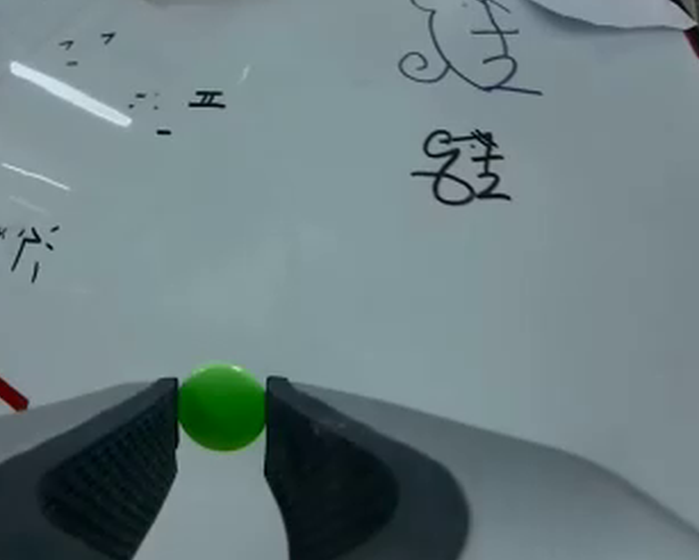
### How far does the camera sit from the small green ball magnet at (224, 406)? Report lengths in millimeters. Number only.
108

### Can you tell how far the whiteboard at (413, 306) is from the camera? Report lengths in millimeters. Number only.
160

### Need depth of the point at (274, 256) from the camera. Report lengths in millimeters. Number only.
158

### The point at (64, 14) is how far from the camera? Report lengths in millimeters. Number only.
175

